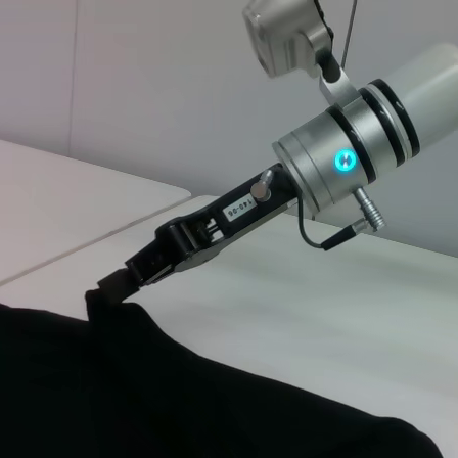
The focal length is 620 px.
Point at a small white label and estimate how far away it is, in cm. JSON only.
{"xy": [246, 203], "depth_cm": 41.7}
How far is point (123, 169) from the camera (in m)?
0.942
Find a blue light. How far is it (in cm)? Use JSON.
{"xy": [347, 157], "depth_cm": 40.3}
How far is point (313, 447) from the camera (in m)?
0.375
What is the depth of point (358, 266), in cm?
73.3
